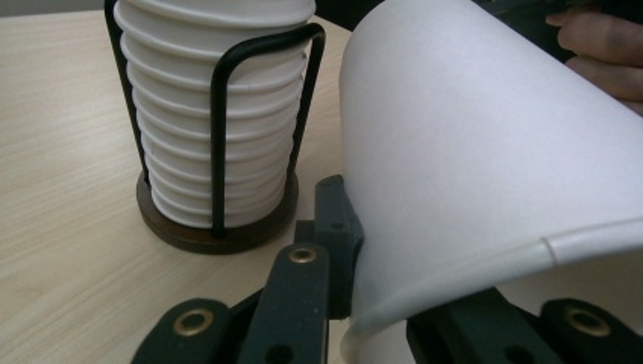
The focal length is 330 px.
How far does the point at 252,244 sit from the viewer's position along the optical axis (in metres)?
0.204

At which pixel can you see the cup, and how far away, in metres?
[486,175], 0.065 metres

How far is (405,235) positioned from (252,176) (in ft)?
0.400

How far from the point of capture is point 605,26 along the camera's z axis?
164 mm

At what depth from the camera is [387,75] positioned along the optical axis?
0.345 ft

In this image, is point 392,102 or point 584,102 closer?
point 584,102

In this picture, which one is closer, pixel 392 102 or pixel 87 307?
pixel 392 102

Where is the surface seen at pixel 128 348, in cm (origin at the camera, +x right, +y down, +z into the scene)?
(-9.1, 7.8, 15.4)

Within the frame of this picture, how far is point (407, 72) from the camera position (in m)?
0.095

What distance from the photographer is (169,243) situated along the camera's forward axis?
197 mm

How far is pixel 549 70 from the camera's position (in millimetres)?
77

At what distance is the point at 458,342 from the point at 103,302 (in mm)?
179

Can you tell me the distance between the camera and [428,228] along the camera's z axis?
0.222 feet

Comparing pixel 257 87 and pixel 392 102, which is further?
pixel 257 87

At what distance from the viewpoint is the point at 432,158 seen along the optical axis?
74 millimetres

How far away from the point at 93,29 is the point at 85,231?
1.022 ft

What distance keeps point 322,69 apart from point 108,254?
326mm

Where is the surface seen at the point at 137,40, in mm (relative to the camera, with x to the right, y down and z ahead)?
(-73, -56, 129)
